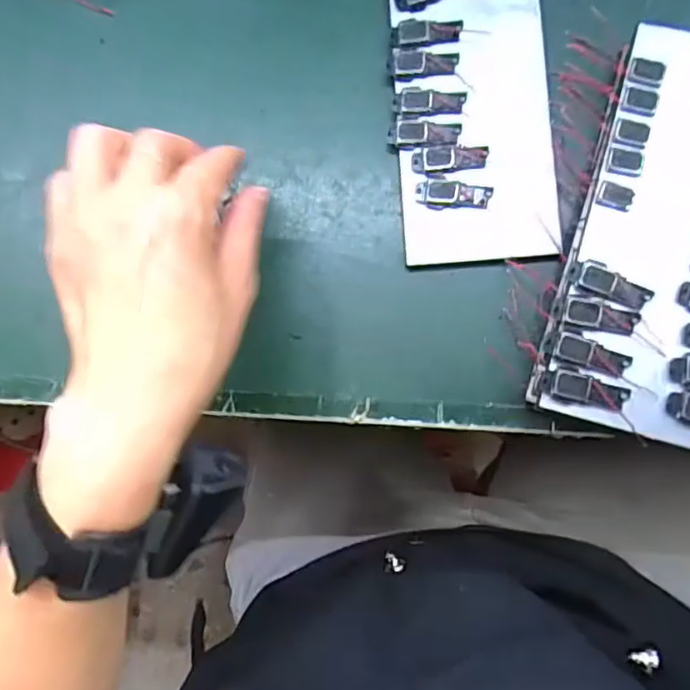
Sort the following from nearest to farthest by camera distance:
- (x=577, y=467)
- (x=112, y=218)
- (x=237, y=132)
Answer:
(x=112, y=218) < (x=237, y=132) < (x=577, y=467)

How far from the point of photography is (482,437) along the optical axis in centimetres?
81.8

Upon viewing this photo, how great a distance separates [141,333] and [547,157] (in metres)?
0.225

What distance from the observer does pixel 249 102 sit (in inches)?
14.01

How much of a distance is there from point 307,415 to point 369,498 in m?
0.181

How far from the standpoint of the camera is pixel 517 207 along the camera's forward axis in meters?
0.320

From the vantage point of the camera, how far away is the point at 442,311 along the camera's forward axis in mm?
324

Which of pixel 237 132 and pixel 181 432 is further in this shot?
pixel 237 132

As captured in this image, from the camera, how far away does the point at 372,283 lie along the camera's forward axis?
332 millimetres

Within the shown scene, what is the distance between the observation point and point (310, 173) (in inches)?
13.53

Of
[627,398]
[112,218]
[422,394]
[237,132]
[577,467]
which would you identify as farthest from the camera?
[577,467]

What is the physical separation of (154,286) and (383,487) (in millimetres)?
306

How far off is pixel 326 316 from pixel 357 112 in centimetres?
11.6

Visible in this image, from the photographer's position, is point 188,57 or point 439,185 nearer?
point 439,185

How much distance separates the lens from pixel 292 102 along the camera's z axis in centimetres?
35.2

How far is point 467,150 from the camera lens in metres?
0.326

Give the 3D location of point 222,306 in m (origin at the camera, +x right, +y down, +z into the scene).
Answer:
(-0.050, -0.016, 0.251)

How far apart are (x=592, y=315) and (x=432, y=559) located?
6.69 inches

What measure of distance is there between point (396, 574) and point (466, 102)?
270 mm

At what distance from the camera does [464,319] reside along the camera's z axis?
0.322 metres

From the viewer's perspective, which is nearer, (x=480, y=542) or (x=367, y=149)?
(x=367, y=149)

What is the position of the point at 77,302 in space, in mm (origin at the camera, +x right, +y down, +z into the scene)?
(-108, -17, 247)

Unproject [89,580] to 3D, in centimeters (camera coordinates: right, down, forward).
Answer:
(-10.3, 9.5, 24.7)
